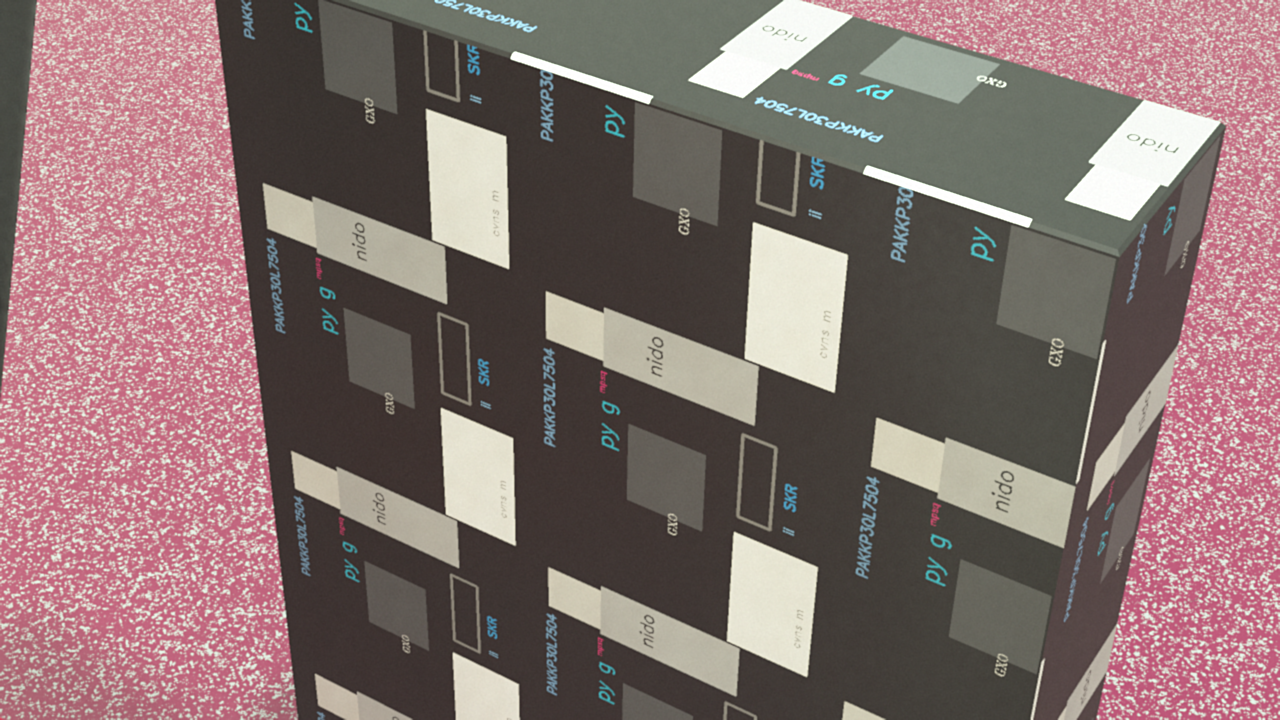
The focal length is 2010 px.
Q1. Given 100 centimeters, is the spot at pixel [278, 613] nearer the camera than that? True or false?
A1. True.

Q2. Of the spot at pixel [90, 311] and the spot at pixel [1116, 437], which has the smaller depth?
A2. The spot at pixel [1116, 437].

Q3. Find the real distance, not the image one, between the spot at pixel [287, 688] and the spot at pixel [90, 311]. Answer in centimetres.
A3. 23.3 centimeters.

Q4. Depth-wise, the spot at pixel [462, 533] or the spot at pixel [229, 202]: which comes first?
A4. The spot at pixel [462, 533].

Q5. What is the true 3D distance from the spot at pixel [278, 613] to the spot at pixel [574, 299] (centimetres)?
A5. 28.4 centimeters.

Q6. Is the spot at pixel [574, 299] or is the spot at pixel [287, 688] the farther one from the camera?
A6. The spot at pixel [287, 688].

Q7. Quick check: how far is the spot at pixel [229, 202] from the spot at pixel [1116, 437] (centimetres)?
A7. 56.0 centimeters.

